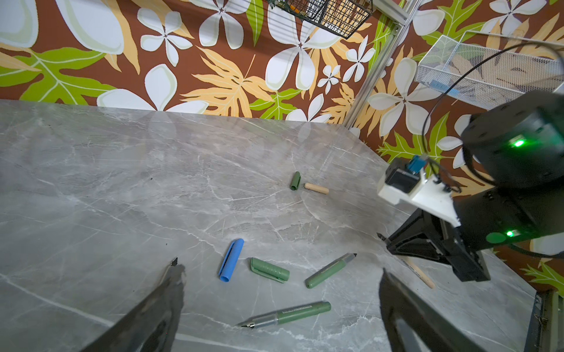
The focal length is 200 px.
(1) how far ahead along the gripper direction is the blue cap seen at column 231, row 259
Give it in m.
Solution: That'd be 0.131 meters.
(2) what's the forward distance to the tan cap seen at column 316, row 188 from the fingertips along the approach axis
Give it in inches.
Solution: Roughly 12.9 inches ahead of the tips.
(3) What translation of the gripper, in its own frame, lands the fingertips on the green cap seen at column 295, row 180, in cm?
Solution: It's 3.8 centimeters to the right, 12.4 centimeters down and 32.9 centimeters forward in the gripper's frame.
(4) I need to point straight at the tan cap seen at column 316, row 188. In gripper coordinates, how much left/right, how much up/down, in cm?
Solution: Aligning the claw with the tan cap seen at column 316, row 188 in the gripper's own frame takes 8.7 centimeters to the right and 14.3 centimeters down.
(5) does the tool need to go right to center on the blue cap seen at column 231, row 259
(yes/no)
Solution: No
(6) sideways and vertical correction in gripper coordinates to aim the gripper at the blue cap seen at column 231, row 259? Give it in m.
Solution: The sideways and vertical offset from the gripper's axis to the blue cap seen at column 231, row 259 is 0.064 meters to the left and 0.129 meters down.
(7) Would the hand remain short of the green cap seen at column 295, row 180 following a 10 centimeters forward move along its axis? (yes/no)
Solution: Yes
